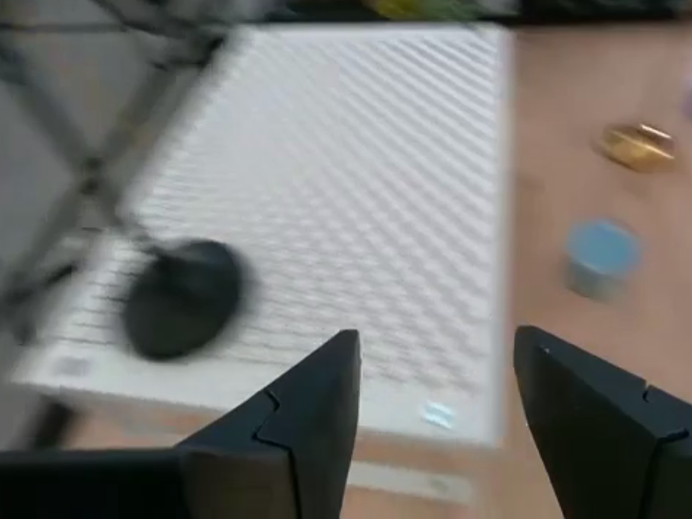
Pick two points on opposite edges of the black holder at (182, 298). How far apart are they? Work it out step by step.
Real size ≈ 6.3 cm
Edges: (122, 312), (249, 285)
Size in the image = √((249 - 122)² + (312 - 285)²) = 130 px
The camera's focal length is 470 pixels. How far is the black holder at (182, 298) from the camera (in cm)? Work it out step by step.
Distance = focal length × real size / size in the image = 470 × 6.3 / 130 = 22.8 cm
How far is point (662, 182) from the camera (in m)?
0.44
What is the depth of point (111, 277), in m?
0.25
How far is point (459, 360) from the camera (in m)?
0.20
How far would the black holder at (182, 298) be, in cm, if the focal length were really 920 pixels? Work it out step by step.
Distance = focal length × real size / size in the image = 920 × 6.3 / 130 = 44.6 cm
